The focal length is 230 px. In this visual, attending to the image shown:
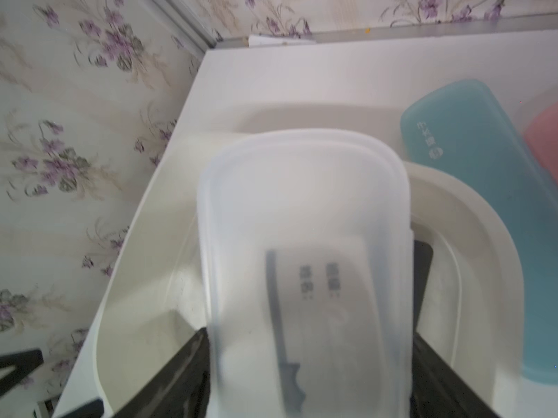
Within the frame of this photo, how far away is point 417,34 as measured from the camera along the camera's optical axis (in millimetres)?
247

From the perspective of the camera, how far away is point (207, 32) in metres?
0.47

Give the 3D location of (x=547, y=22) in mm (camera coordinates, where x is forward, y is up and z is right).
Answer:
(186, 156, 240)

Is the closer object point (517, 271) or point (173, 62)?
point (517, 271)

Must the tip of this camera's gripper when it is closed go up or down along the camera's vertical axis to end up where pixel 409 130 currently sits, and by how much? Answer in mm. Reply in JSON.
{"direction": "up", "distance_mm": 120}

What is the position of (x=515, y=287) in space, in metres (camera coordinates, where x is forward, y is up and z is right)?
(0.104, -0.036, 0.116)

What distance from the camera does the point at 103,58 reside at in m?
0.42

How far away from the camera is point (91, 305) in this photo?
1.697ft

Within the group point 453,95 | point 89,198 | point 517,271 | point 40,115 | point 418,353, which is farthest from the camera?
point 89,198

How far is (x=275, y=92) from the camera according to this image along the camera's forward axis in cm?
33.4

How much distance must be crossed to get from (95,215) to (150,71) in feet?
0.92

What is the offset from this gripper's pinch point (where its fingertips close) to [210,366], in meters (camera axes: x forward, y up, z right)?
(0.000, -0.007, -0.040)

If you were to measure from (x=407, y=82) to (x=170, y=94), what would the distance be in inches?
18.49

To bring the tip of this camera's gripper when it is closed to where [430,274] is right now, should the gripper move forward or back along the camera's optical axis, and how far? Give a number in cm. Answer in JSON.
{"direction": "forward", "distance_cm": 9.1}

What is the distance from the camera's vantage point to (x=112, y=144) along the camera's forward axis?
1.534 ft

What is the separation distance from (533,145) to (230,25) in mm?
461

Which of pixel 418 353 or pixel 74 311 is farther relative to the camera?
pixel 74 311

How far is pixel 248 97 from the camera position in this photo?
361mm

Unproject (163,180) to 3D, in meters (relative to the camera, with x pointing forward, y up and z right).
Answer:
(0.320, 0.035, -0.148)

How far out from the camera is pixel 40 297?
45.4 centimetres

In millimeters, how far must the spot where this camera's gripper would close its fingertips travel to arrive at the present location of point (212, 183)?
73

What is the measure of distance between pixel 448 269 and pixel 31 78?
22.48 inches

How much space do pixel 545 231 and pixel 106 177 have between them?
609 millimetres

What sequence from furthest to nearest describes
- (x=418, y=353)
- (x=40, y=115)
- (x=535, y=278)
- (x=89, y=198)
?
(x=89, y=198) → (x=40, y=115) → (x=535, y=278) → (x=418, y=353)

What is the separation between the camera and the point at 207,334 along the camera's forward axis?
0.10 m

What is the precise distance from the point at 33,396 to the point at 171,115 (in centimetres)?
56.8

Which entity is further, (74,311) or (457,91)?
(74,311)
